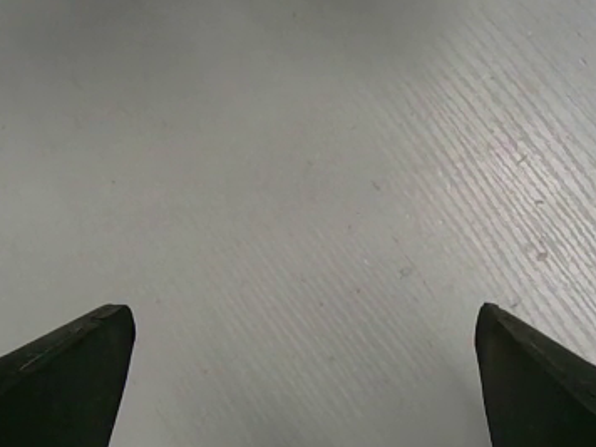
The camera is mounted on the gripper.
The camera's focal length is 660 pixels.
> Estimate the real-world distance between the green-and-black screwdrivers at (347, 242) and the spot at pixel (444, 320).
No green-and-black screwdrivers in this image.
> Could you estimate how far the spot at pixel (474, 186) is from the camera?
274 mm.
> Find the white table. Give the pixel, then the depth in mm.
(347, 141), 295 mm
